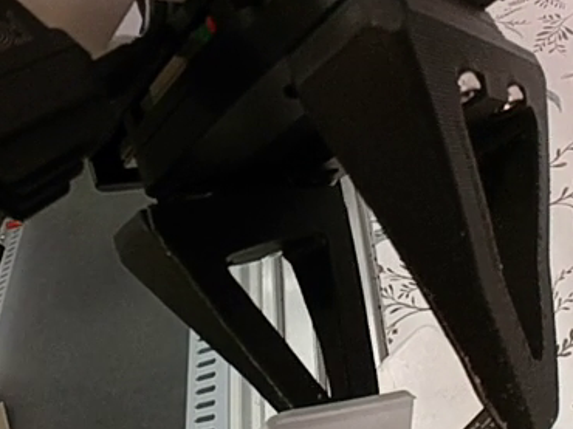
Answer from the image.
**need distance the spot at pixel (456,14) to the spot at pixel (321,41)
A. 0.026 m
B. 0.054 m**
A. 0.026 m

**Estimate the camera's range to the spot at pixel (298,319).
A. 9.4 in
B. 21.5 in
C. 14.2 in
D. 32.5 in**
C. 14.2 in

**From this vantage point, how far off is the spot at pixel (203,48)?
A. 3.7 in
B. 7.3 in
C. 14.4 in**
A. 3.7 in

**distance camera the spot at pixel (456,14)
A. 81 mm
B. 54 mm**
A. 81 mm

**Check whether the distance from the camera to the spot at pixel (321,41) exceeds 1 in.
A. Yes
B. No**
A. Yes

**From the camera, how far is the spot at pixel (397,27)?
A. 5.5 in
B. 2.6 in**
B. 2.6 in

